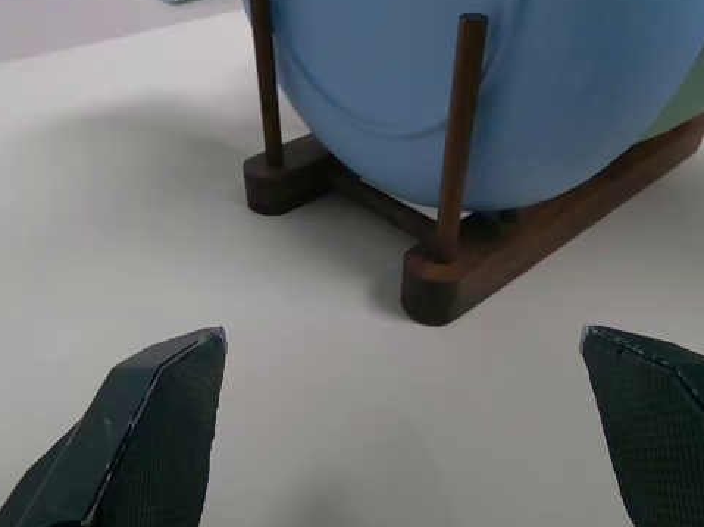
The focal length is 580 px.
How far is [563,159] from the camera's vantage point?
0.171 meters

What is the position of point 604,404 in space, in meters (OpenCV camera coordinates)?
(0.042, 0.024, 0.095)

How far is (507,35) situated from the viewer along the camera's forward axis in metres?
0.151

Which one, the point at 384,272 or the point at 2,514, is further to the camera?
the point at 384,272

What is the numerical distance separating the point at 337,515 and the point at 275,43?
0.175m

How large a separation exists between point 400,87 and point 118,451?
6.03 inches

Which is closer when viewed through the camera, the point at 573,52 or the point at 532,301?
the point at 573,52

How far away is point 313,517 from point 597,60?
0.431ft

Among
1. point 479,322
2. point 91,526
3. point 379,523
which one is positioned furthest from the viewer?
point 479,322

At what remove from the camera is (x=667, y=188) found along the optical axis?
284 mm

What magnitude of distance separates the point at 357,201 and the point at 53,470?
20.4 cm

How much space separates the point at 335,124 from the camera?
0.223 metres

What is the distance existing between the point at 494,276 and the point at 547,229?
0.116 feet

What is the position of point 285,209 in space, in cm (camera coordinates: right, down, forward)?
(-2.9, -2.4, 25.9)

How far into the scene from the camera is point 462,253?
0.206m

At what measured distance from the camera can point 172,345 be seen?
8.6cm

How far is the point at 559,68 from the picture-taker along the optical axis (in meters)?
0.150

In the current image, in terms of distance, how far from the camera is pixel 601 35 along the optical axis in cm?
14.2

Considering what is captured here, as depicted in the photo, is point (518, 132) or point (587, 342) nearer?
point (587, 342)

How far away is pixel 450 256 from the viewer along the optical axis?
0.199 metres

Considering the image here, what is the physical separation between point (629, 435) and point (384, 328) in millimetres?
121

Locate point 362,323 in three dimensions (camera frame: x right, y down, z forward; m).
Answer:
(0.004, 0.021, 0.204)

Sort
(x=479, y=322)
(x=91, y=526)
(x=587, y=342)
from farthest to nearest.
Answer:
1. (x=479, y=322)
2. (x=587, y=342)
3. (x=91, y=526)
